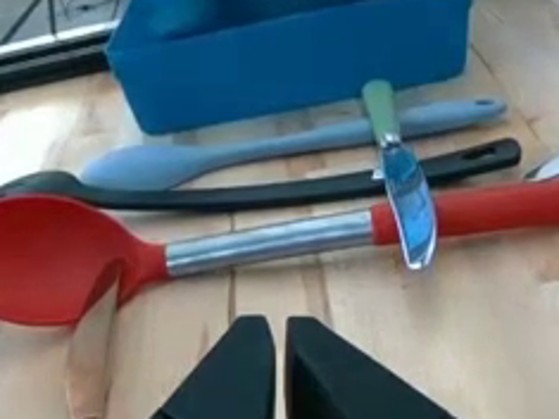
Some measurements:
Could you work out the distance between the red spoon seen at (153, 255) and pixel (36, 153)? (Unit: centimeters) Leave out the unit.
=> 22.8
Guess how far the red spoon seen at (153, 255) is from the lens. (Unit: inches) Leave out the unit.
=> 15.4
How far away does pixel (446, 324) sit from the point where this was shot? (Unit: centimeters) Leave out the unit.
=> 32.6
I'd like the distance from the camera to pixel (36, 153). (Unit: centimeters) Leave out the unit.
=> 57.3
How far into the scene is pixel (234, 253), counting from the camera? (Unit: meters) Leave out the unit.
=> 0.386
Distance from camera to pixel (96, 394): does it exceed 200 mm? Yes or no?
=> Yes.
